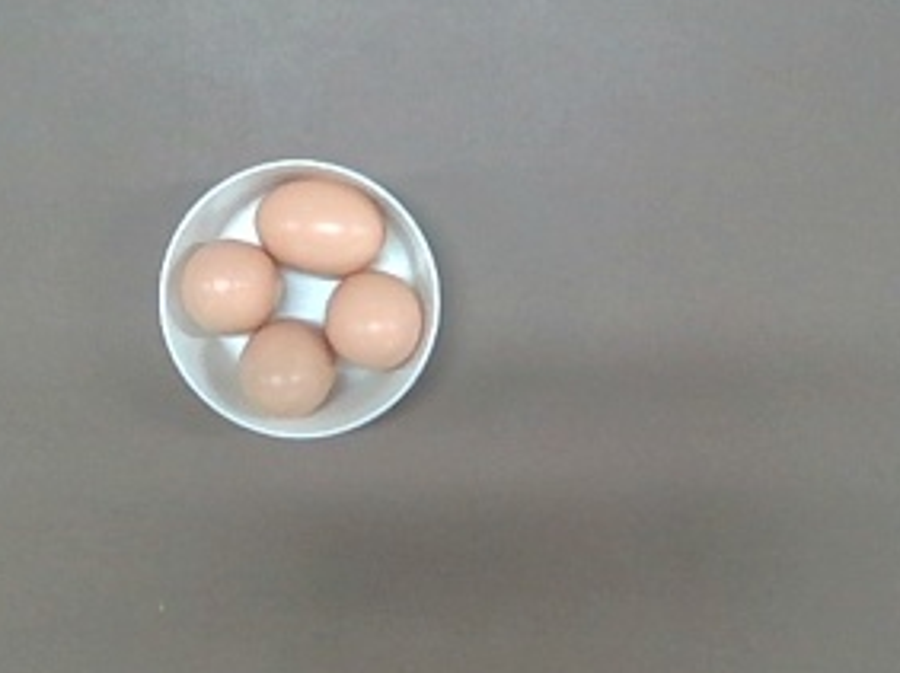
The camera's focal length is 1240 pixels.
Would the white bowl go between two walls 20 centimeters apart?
yes

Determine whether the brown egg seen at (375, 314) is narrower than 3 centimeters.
no

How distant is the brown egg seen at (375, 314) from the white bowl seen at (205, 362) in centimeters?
about 8.0 centimeters

